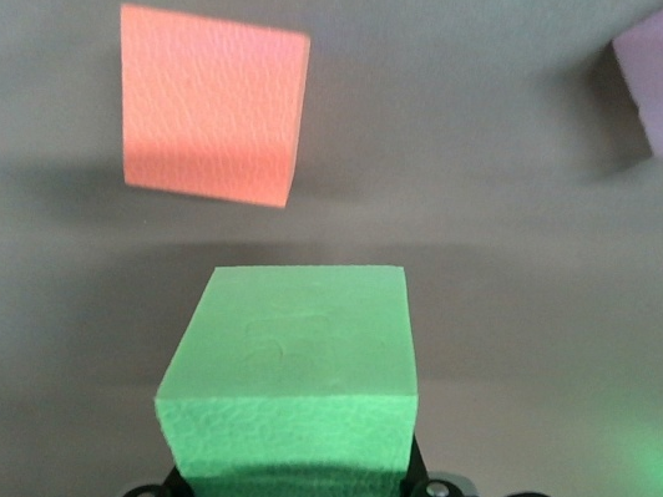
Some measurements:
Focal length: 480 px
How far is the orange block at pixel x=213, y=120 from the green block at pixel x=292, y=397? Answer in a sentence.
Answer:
It's about 101 mm.
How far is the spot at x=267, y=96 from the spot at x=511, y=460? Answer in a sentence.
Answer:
It's about 272 mm.
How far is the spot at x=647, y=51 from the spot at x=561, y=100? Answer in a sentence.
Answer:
It's about 38 mm.
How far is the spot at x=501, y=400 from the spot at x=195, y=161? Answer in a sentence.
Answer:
It's about 226 mm.
